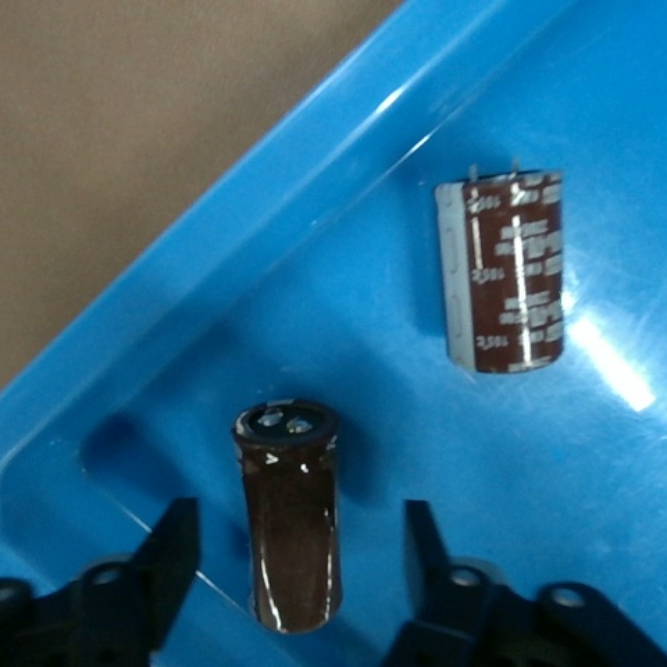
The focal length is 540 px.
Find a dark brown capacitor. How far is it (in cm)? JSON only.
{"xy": [284, 438], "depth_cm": 14.1}
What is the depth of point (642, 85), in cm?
13.6
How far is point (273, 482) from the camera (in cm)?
13.9
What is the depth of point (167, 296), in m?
0.12
